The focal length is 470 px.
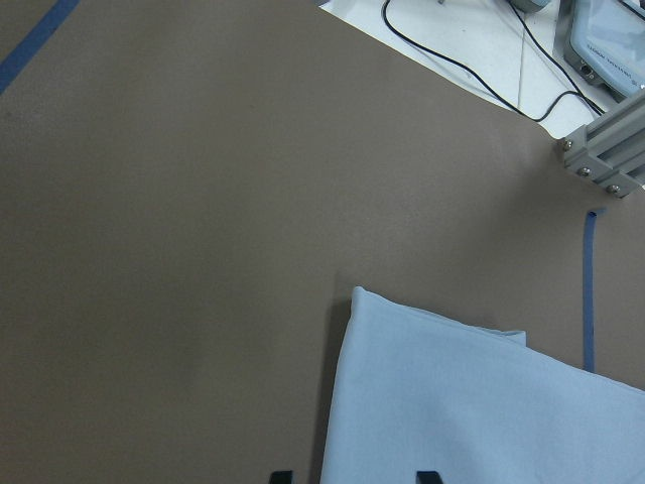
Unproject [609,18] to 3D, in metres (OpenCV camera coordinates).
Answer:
(0.430, -0.340, 0.699)

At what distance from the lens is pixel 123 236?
236 mm

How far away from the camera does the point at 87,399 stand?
0.204m

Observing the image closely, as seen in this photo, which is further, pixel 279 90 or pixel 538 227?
pixel 538 227

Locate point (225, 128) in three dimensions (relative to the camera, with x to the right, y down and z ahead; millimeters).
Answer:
(-59, -70, 283)

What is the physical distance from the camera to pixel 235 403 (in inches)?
8.92

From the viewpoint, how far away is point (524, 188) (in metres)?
0.366

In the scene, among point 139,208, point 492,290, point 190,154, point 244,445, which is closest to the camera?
point 244,445

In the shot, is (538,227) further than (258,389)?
Yes

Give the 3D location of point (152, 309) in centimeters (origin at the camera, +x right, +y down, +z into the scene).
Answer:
(-8.3, 3.1, 22.9)

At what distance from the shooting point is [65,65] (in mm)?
259

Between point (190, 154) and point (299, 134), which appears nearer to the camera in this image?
point (190, 154)

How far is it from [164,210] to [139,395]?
0.094 m

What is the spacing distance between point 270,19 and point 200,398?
0.256 meters

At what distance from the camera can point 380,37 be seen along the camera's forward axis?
1.737 ft

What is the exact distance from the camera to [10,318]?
0.671 feet

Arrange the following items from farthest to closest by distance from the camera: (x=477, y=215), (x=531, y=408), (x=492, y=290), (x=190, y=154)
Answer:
(x=477, y=215)
(x=492, y=290)
(x=531, y=408)
(x=190, y=154)

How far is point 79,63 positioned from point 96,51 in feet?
0.042

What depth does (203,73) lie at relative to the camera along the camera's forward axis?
0.956 ft

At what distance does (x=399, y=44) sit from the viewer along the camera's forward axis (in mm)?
537

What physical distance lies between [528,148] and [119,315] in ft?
1.085

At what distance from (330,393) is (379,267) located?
0.082m

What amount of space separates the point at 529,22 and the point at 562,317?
506 mm
